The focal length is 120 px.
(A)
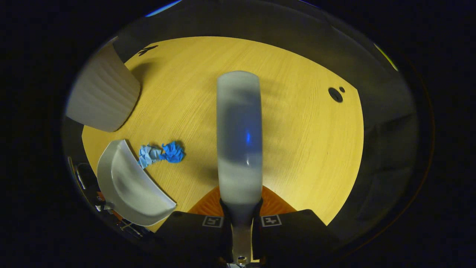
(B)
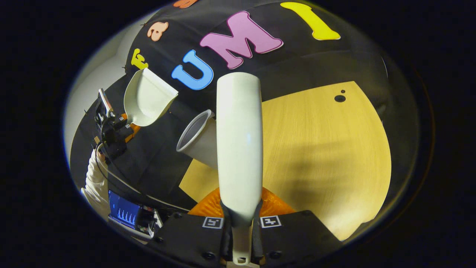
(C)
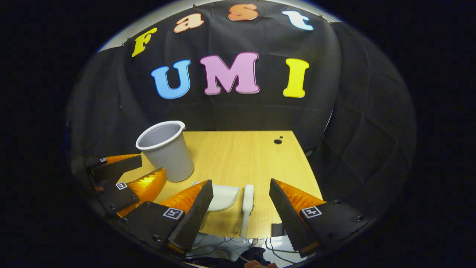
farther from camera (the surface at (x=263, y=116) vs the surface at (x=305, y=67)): the surface at (x=263, y=116)
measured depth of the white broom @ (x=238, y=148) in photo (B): 84 millimeters
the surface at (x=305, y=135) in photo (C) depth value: 758 millimeters
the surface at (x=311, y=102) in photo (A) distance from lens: 222 millimeters
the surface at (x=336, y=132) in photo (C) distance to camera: 585 millimeters
